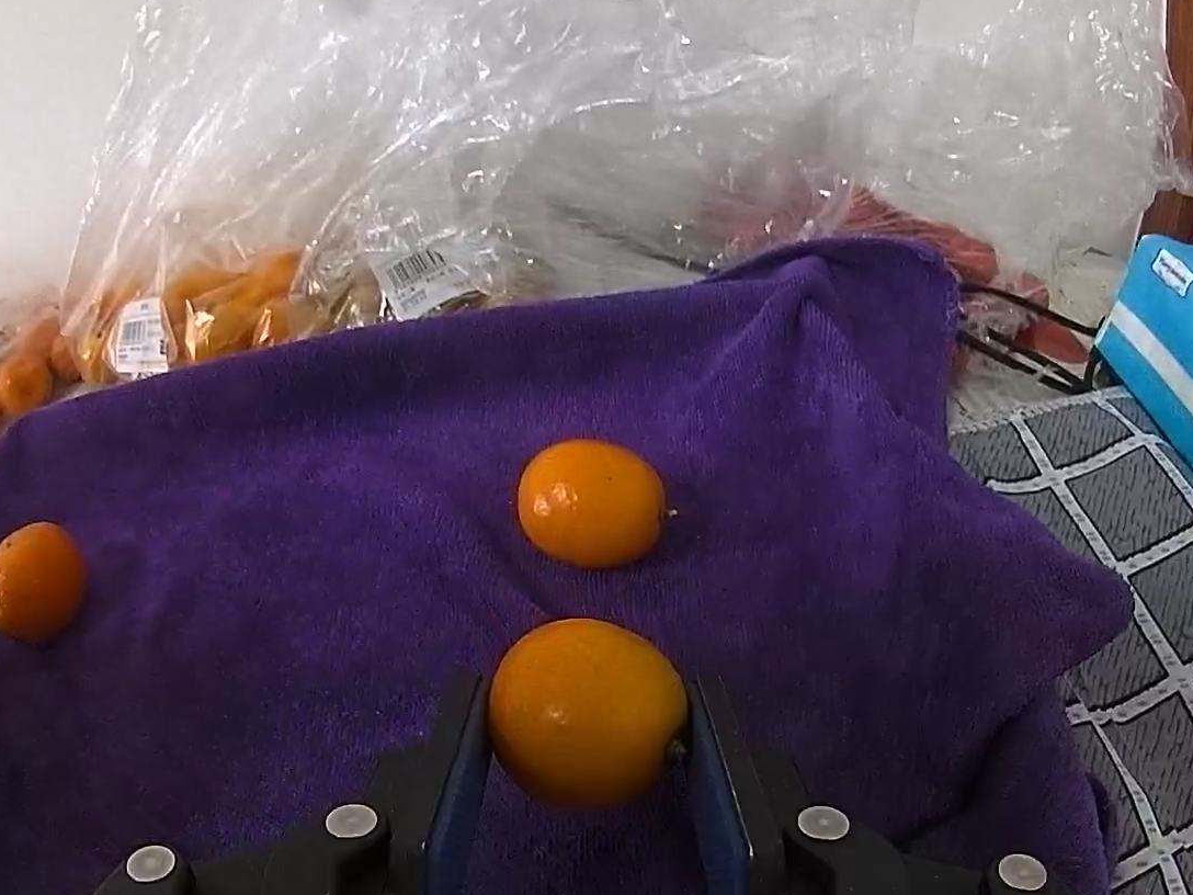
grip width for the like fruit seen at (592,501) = 3.8 cm
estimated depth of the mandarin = 15.9 cm
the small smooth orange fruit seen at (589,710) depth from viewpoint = 10.0 cm
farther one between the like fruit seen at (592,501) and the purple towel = the purple towel
